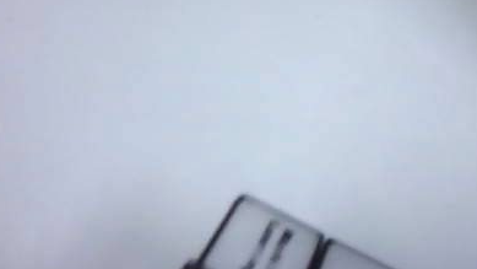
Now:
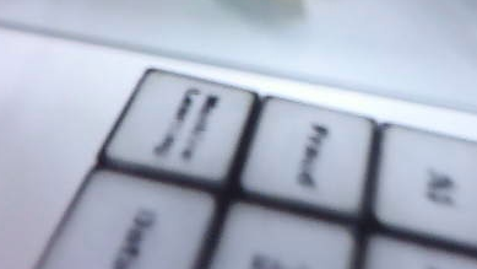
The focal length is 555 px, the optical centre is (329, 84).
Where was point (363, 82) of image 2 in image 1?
out of view
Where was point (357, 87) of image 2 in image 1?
out of view
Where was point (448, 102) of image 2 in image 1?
out of view
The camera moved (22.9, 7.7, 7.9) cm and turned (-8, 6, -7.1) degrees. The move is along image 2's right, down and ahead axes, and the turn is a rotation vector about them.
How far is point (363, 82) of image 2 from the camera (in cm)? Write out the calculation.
Same point in image 1: out of view, so can't triangulate
Estimated depth ≈ 18.7 cm
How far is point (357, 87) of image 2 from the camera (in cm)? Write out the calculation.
Same point in image 1: out of view, so can't triangulate
Estimated depth ≈ 18.5 cm
